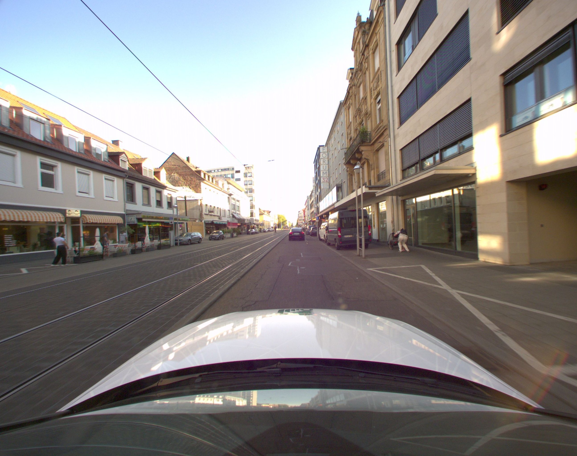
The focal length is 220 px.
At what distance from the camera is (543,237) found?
6.96m

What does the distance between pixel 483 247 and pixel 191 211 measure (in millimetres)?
39611

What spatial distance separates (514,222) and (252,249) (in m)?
12.6

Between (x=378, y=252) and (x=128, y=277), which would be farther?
(x=378, y=252)

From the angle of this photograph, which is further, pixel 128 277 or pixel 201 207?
pixel 201 207

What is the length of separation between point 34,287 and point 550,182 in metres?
16.0

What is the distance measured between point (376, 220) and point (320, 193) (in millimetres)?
35812

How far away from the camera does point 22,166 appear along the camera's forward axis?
13.3m

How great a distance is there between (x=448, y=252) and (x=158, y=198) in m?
29.5

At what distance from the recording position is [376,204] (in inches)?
664

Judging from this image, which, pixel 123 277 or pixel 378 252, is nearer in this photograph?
pixel 123 277

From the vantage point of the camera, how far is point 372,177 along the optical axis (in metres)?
17.6

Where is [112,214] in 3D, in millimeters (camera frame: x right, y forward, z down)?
(-16340, 19539, -1091)

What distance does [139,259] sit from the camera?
1265 centimetres

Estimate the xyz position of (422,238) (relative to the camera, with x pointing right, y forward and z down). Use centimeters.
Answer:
(705, 1175, 62)

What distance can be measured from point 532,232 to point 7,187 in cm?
2500

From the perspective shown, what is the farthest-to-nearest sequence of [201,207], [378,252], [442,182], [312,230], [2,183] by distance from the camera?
1. [201,207]
2. [312,230]
3. [2,183]
4. [378,252]
5. [442,182]

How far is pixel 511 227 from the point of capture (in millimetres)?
6756

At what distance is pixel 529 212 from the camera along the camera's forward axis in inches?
274

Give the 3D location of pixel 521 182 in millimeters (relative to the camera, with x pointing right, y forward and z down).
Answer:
(7122, 6710, -1356)

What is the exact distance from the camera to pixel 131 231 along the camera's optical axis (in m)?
17.0

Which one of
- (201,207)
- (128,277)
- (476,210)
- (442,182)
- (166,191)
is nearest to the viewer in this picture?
(128,277)

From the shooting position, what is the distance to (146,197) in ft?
80.3
